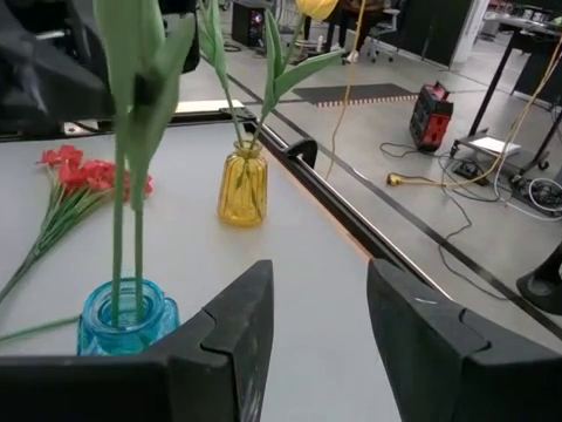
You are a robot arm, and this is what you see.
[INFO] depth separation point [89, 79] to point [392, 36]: 6.3m
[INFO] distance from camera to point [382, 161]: 3.2m
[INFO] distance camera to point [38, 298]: 0.4m
